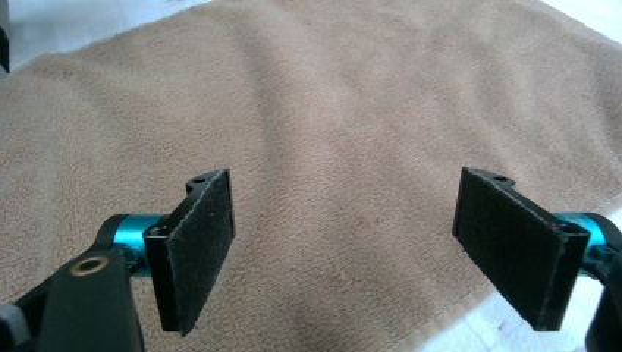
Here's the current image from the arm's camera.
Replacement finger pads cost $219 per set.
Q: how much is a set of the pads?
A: $219
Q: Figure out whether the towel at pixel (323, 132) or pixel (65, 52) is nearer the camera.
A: the towel at pixel (323, 132)
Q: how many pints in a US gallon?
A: 8 pints
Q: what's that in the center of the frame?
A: It's a brown, fuzzy cloth that looks like a towel.
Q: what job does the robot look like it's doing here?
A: It looks like it's handling a cloth, maybe about to grab or fold it, though the jaws are open and empty.
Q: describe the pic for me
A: An open black gripper with blue-teal parts is over a brown, slightly rumpled towel-like cloth spread on a whitish surface.
